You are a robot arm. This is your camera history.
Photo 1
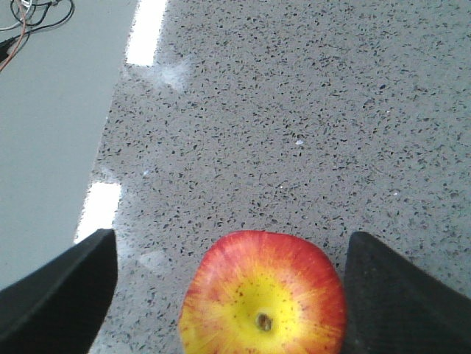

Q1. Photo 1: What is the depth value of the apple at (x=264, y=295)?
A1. 14.1 cm

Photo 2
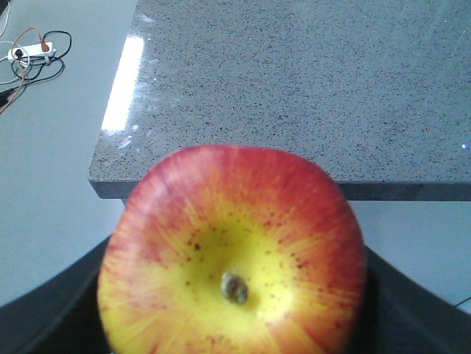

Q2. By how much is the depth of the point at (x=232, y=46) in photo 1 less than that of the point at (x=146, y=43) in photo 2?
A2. 26.8 cm

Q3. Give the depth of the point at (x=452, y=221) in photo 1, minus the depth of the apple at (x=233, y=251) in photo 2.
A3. 12.5 cm

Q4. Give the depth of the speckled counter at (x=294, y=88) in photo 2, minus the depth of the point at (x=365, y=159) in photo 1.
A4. 24.8 cm

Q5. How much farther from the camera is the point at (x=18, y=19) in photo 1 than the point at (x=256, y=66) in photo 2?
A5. 92.9 cm

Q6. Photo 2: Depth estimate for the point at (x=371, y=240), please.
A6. 115.8 cm

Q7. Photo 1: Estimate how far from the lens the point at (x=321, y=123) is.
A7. 23.8 cm

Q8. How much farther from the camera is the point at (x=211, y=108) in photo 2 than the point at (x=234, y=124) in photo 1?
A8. 21.4 cm

